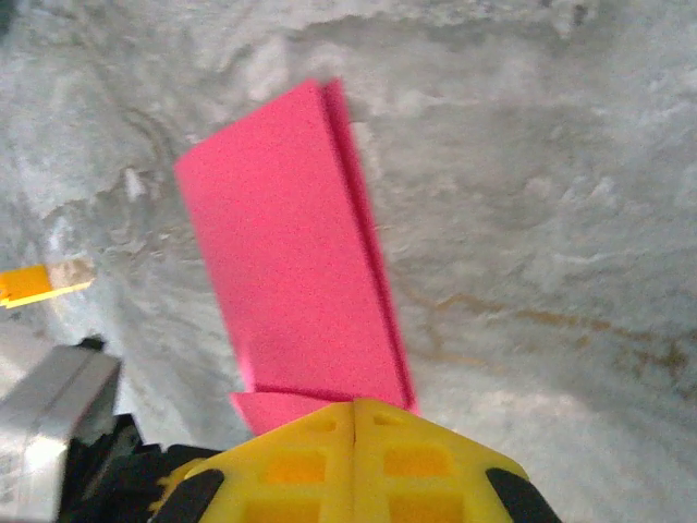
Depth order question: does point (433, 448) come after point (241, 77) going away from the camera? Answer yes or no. No
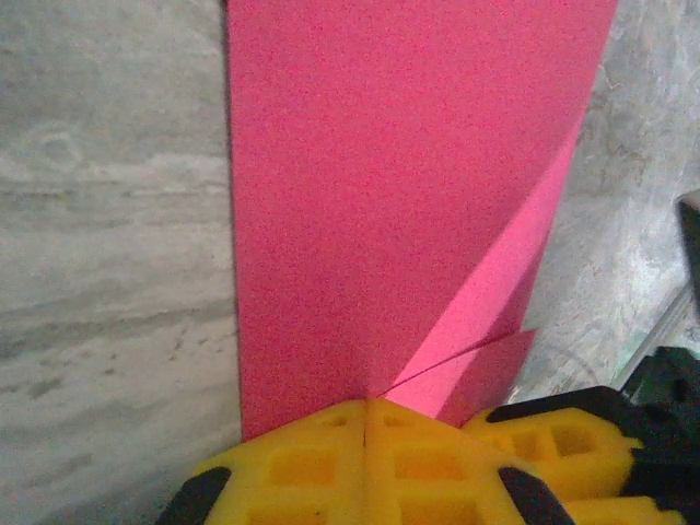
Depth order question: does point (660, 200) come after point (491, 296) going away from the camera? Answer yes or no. Yes
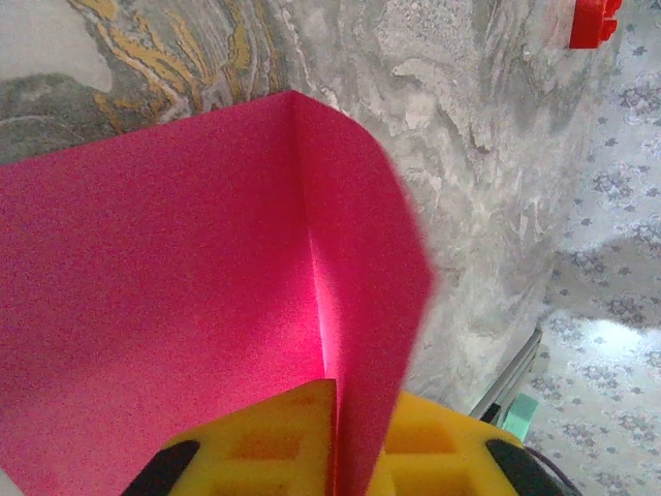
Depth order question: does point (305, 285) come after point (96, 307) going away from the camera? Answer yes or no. Yes
